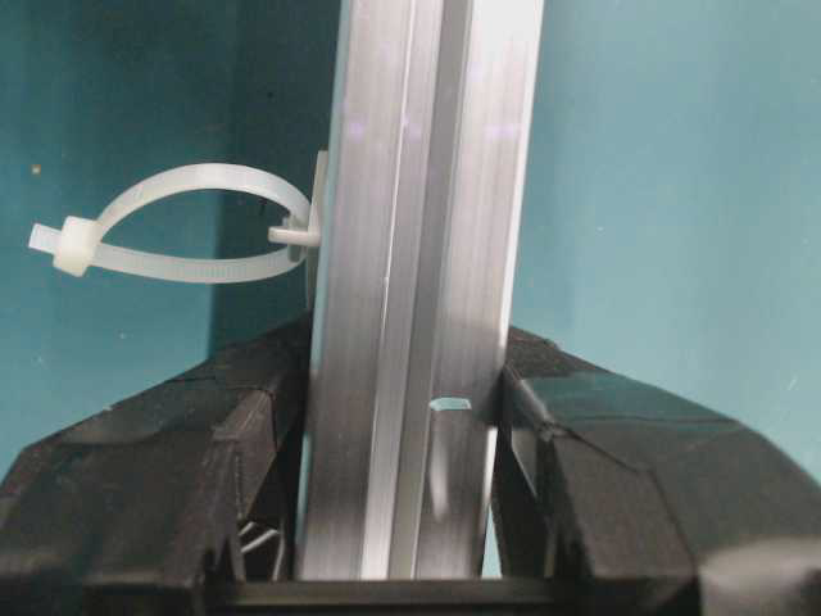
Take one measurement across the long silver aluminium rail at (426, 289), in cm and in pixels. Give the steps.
Real size ≈ 2.6 cm
Opposite edges: (319, 280), (509, 297)
Size in the image = √((509 - 319)² + (297 - 280)²) = 191 px
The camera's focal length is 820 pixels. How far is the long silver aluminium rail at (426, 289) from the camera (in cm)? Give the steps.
Distance = focal length × real size / size in the image = 820 × 2.6 / 191 = 11.2 cm
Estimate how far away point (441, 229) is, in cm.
11.1
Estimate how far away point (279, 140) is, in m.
0.173
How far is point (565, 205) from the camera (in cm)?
18.0
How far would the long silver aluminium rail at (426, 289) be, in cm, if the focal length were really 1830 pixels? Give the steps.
Distance = focal length × real size / size in the image = 1830 × 2.6 / 191 = 24.9 cm
